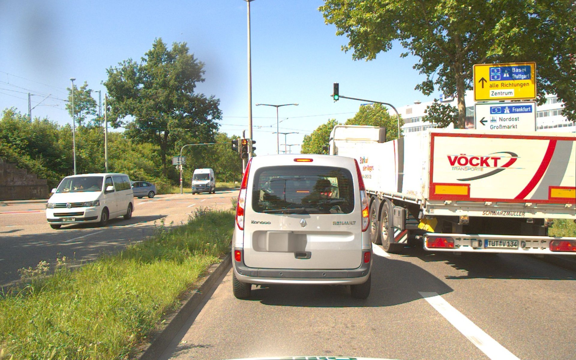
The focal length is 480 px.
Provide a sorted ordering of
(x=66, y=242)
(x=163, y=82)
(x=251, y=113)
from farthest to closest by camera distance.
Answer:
(x=163, y=82) → (x=251, y=113) → (x=66, y=242)

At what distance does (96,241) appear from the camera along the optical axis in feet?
41.8

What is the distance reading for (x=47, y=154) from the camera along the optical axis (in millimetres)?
44896

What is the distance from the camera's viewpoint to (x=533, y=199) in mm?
7115

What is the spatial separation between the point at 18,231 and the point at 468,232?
1515 cm

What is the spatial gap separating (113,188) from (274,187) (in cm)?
1254

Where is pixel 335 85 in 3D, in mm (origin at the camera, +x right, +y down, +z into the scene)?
(2121, -4345, 24159)

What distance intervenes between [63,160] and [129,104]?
2328 cm

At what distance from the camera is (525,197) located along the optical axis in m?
7.15

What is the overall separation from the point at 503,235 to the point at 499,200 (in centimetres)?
238

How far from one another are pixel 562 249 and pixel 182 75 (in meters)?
69.9

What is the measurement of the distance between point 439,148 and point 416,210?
200cm

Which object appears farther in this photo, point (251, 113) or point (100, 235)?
point (251, 113)

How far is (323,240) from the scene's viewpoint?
5720 mm

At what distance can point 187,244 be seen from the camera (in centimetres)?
820

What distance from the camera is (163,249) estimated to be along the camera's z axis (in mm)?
7823

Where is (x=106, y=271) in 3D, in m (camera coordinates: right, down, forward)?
(-2.51, 1.22, 6.55)

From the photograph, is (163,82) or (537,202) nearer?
(537,202)

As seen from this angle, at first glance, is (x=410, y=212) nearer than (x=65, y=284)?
No

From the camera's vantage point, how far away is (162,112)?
73.3 metres

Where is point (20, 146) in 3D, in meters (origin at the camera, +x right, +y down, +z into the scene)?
(-24.30, -2.58, 43.22)

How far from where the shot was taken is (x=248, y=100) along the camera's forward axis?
24.3m

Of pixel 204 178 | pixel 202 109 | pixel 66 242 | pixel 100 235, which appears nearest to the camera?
pixel 66 242
